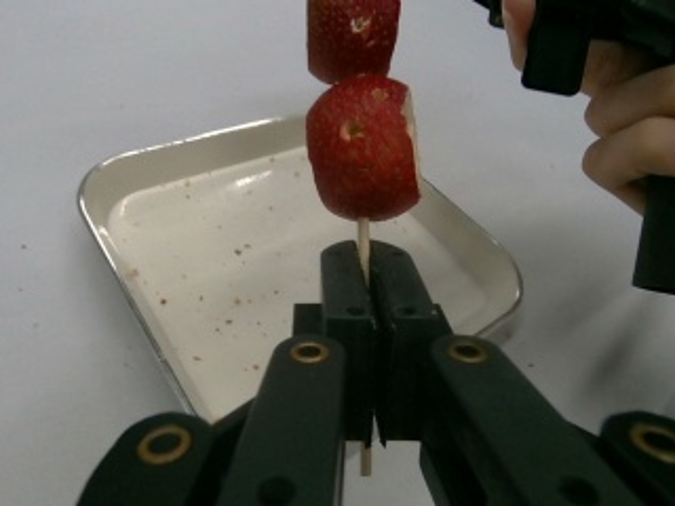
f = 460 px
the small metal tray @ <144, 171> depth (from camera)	0.206 m
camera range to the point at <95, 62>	0.280 m
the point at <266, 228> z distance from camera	0.209 m
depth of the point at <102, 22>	0.316 m
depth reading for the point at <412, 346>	0.077 m
